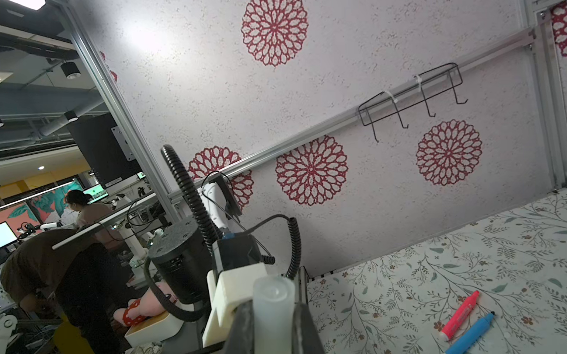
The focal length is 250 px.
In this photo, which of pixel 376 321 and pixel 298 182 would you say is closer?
pixel 376 321

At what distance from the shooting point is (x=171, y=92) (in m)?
0.678

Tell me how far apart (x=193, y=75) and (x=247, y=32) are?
18.1 centimetres

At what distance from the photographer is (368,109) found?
0.641 meters

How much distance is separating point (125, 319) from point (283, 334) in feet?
3.008

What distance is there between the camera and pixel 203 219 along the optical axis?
180mm

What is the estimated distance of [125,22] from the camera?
25.14 inches

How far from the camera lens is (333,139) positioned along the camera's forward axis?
2.280 feet

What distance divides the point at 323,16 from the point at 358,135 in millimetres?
297

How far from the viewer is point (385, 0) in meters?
0.607

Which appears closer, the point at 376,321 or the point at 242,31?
the point at 376,321

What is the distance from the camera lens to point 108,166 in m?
0.785

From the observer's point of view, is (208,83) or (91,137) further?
(91,137)

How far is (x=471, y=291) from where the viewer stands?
19.54 inches

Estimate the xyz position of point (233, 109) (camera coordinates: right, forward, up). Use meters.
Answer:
(-0.139, 0.683, 0.176)

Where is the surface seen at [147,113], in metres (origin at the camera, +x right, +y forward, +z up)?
(-0.393, 0.695, 0.172)

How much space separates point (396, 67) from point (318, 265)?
579 mm

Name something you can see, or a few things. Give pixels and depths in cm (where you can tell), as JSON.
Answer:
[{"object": "clear pen cap", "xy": [273, 329]}, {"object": "pink-red pen", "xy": [459, 316], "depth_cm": 45.1}, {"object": "blue pen", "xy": [470, 339], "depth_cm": 41.4}]
